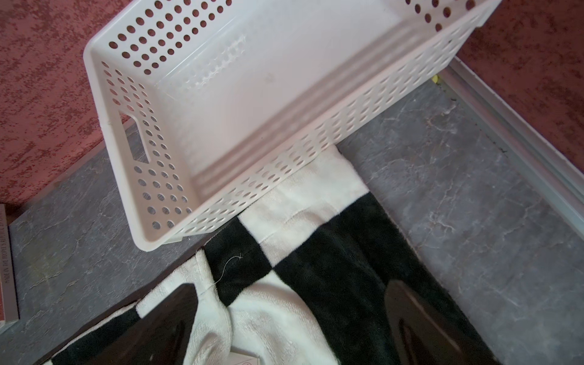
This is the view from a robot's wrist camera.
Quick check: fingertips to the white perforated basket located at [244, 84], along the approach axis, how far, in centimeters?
That'd be 23 centimeters.
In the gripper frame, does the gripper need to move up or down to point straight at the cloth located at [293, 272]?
Shift down.
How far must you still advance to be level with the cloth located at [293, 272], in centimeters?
Close to 9 centimeters.
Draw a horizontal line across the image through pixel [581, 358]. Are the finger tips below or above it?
The finger tips appear above pixel [581, 358] in the image.
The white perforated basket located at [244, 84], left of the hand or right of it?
Easy: left.
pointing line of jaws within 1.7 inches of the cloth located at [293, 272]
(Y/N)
N
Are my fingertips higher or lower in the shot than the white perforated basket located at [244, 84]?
The fingertips are lower in the shot.
